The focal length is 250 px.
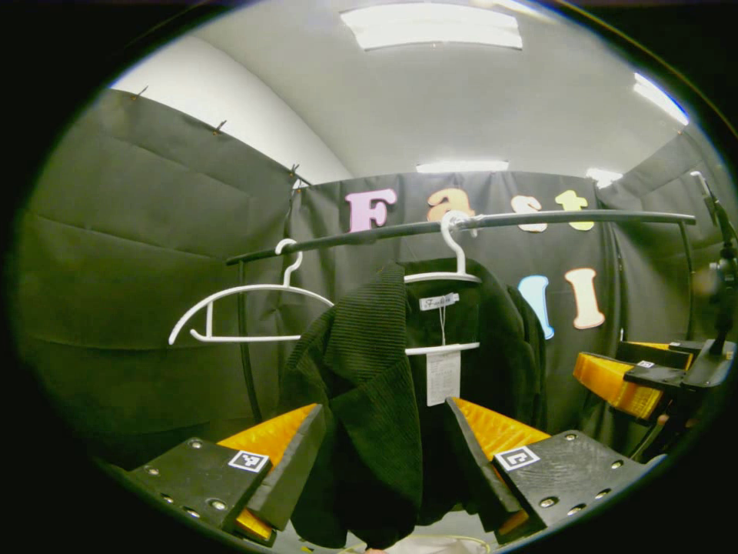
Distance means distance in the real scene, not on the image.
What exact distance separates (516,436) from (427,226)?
160 mm

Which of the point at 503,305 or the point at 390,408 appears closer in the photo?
the point at 390,408

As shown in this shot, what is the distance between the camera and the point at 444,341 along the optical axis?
0.509ft

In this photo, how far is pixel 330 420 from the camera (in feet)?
0.349

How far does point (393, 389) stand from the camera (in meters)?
0.100

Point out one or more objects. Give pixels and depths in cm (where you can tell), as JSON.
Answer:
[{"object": "hamper", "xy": [428, 544]}, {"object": "black knit jacket", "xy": [390, 385], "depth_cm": 10.0}, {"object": "black rail", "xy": [505, 221], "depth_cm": 15.4}, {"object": "empty white hanger", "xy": [244, 288]}]

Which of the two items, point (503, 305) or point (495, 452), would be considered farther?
point (503, 305)

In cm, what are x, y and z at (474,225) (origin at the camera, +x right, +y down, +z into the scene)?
(7.5, -4.2, 16.0)

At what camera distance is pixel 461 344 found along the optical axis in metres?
0.155

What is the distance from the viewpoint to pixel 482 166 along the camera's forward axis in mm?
2587

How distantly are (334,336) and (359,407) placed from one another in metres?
0.040

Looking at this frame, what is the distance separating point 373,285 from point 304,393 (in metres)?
0.073

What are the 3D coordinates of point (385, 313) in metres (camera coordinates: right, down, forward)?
(0.008, 0.020, 0.115)

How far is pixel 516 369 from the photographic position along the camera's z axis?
0.452 feet

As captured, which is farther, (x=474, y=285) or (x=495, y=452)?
(x=474, y=285)

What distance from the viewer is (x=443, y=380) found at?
0.147 meters

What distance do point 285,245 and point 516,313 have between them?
0.212 m

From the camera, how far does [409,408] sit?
0.323ft
